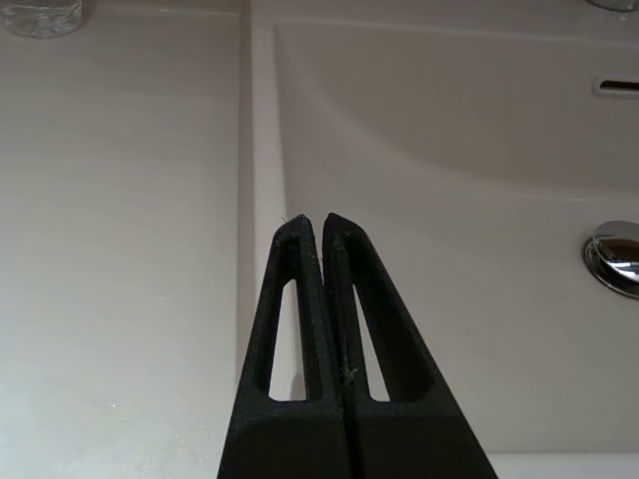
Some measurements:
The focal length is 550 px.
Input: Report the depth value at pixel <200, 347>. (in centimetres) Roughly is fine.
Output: about 27 centimetres
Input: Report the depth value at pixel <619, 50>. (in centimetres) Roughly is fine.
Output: about 45 centimetres
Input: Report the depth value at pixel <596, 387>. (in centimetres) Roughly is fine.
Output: about 37 centimetres
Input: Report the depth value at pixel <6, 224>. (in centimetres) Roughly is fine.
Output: about 30 centimetres
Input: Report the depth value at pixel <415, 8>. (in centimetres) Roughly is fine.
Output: about 44 centimetres
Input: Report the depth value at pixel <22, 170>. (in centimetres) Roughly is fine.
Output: about 34 centimetres
